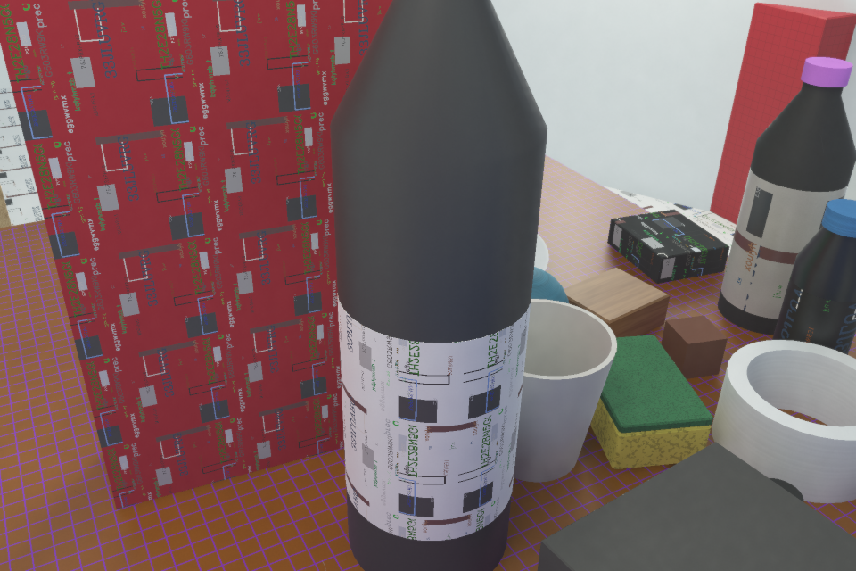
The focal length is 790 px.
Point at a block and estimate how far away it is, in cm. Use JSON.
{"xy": [621, 302], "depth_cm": 59.7}
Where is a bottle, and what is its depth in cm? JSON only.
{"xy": [824, 284], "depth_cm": 50.2}
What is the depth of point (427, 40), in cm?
28.1
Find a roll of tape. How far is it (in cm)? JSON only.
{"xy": [782, 435], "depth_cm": 44.9}
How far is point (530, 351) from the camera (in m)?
0.498
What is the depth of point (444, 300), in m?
0.312
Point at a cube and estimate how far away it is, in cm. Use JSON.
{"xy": [695, 345], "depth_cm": 54.8}
